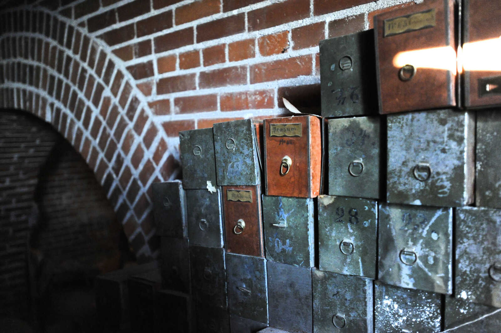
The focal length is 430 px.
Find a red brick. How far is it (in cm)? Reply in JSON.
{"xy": [281, 69], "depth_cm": 144.2}
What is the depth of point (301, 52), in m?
1.388
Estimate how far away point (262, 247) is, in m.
1.257
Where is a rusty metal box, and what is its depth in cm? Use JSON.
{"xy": [431, 157], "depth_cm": 95.4}
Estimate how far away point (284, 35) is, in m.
1.421
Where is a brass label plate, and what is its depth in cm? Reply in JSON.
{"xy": [410, 23], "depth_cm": 95.0}
